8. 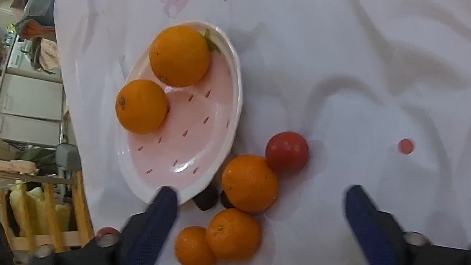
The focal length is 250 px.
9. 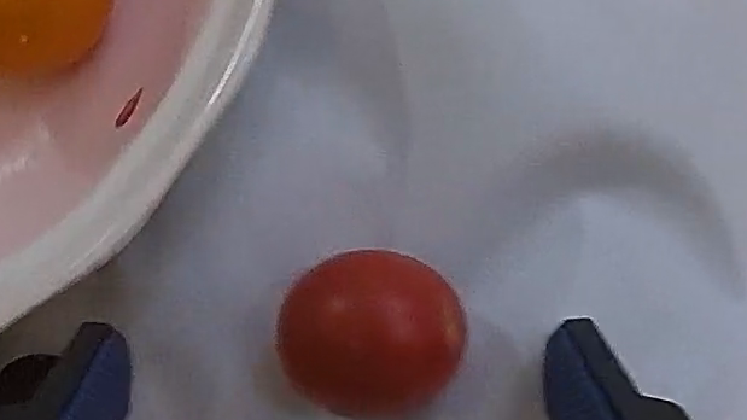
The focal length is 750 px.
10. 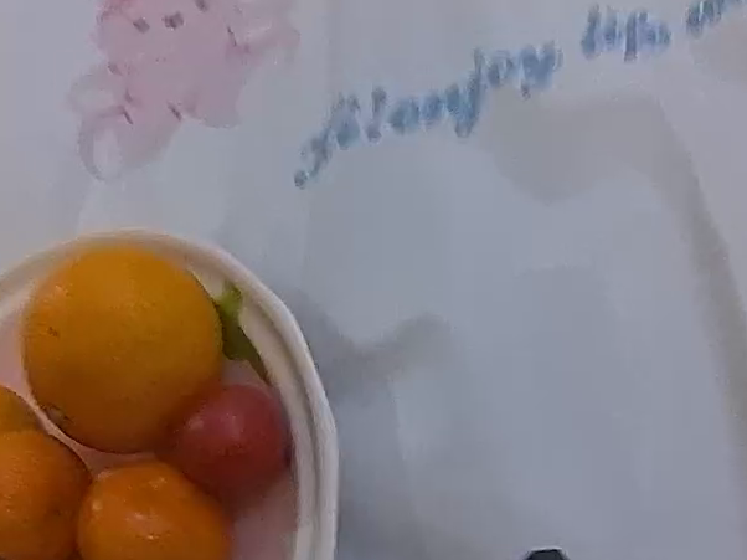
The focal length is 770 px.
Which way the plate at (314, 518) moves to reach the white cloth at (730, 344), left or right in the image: right.
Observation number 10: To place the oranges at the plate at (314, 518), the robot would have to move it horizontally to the right in the image.
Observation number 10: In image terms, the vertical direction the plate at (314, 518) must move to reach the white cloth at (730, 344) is up.
